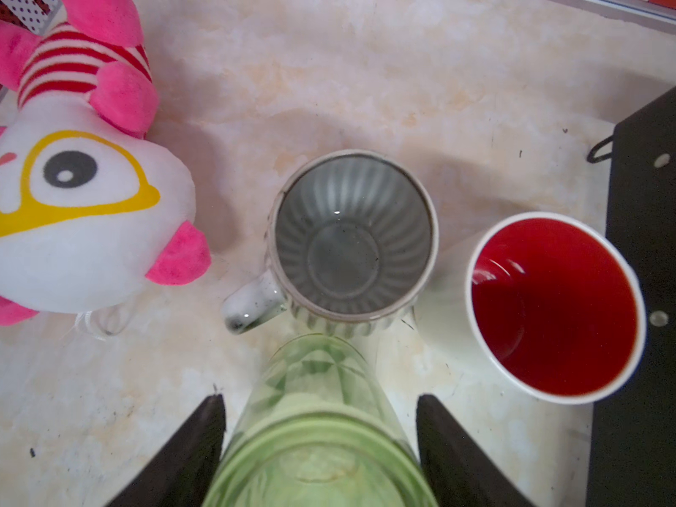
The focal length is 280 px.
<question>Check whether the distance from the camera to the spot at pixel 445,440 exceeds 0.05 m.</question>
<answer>yes</answer>
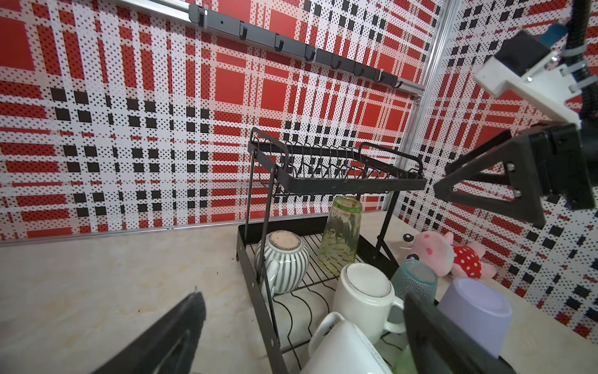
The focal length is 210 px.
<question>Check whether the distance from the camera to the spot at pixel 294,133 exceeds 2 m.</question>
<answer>no</answer>
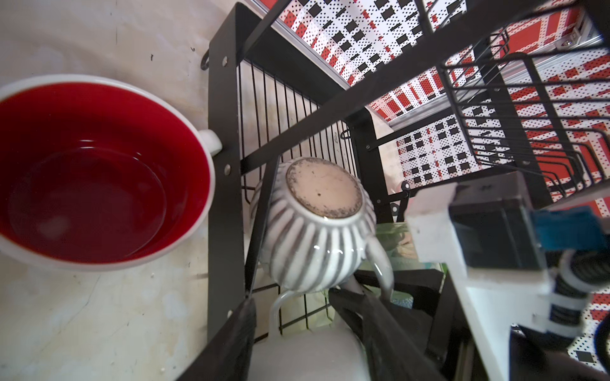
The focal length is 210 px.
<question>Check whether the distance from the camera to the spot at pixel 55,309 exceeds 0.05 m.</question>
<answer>yes</answer>
